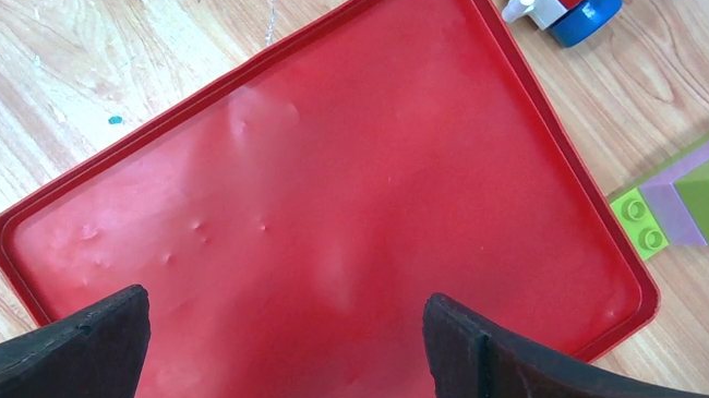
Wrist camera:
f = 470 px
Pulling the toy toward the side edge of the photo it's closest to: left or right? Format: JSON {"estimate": "right"}
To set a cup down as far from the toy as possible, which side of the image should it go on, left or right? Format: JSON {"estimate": "left"}
